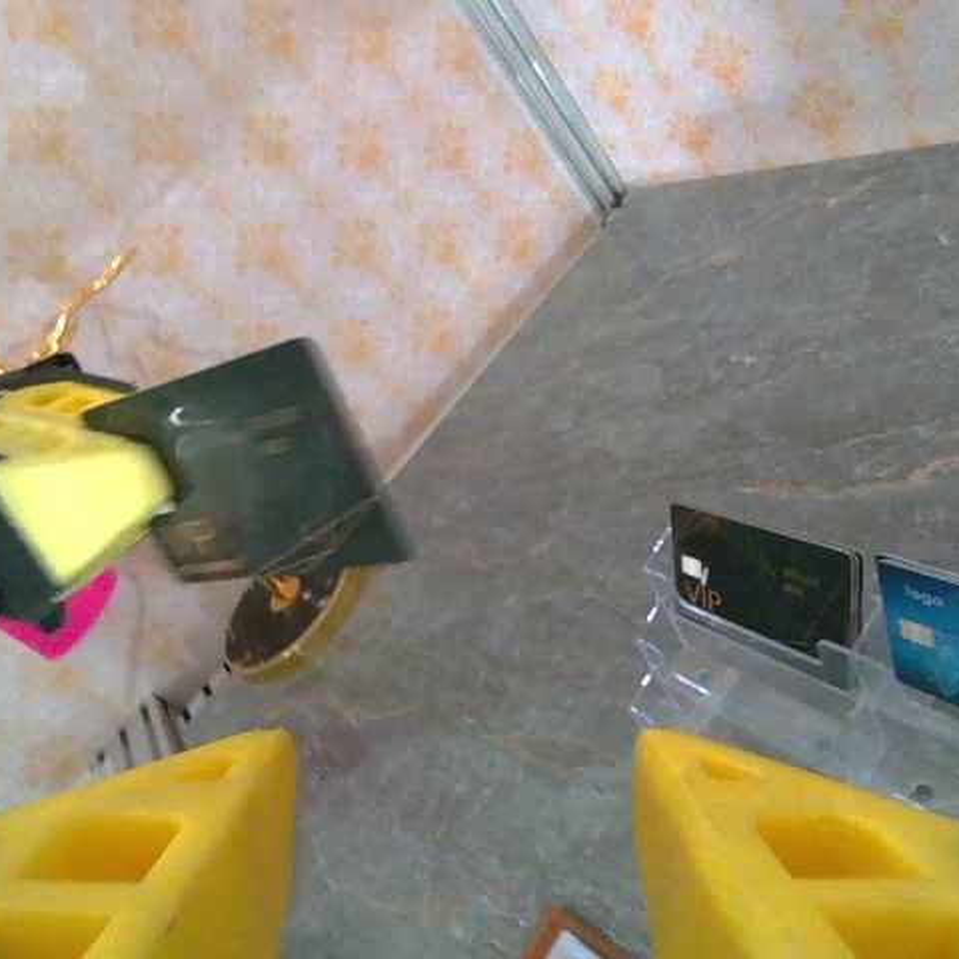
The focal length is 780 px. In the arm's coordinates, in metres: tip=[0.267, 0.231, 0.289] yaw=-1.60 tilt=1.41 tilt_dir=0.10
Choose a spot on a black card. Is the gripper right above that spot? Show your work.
Black card: at (786, 588)
Spot straight below the gripper: below the picture
Gap right in the picture ≈ 0.020 m
Gap up in the picture ≈ 0.153 m
Picture right, in the arm's axes = (cos(yaw), sin(yaw)) = (cos(-1.60), sin(-1.60)) = (-0.029, -1.000)
Picture up, in the arm's axes = (-sin(yaw), cos(yaw)) = (1.000, -0.029)
Move = gap right × picture right + gap up × picture up = 0.020 × (-0.029, -1.000) + 0.153 × (1.000, -0.029) = (0.152, -0.024) m
New position = tip + move = (0.267, 0.231) + (0.152, -0.024) = (0.419, 0.207) m
Distance to move = √(0.152² + (-0.024)²) = 0.154 m
Lined up (within 0.02 m)? 0.154 ≥ 0.02, so no
